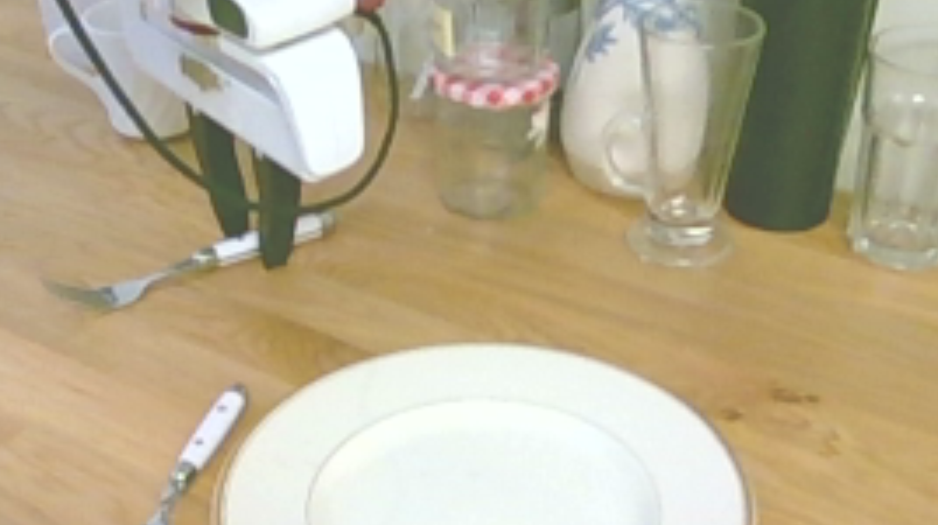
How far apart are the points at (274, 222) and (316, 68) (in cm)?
12.9
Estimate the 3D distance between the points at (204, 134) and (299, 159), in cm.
12.6
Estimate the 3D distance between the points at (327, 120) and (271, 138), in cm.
4.6
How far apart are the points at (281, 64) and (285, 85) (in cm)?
1.0
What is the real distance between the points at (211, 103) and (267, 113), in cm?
6.4
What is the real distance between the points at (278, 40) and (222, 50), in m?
0.079
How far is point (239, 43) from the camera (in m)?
0.720
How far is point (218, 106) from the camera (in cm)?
79.5
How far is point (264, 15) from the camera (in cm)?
69.1
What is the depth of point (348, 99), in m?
0.733
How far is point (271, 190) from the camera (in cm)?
80.8
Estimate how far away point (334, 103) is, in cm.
72.9
